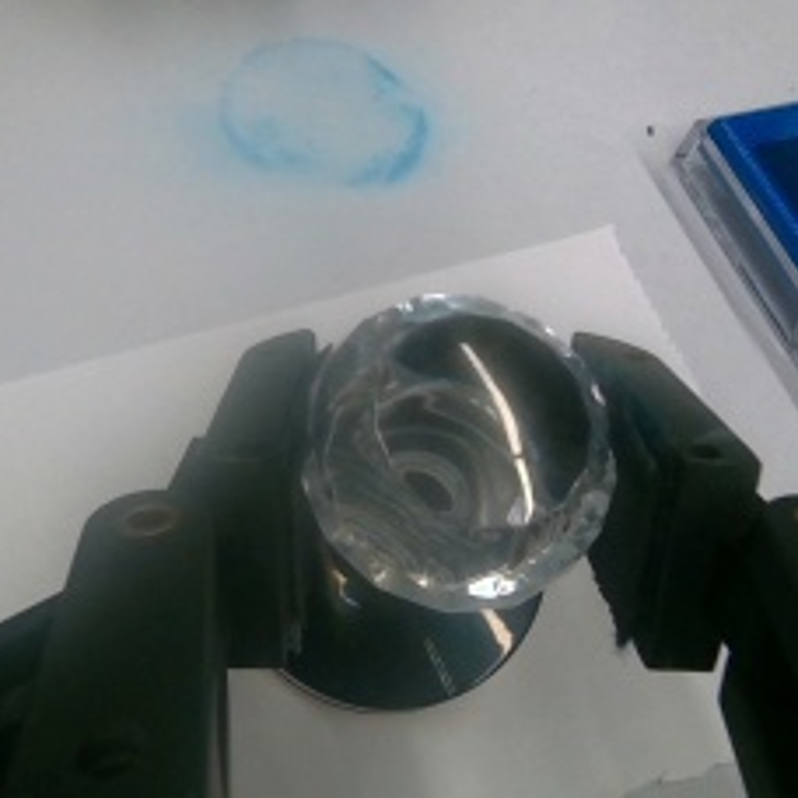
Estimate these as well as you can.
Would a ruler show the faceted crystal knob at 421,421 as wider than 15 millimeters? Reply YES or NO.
YES.
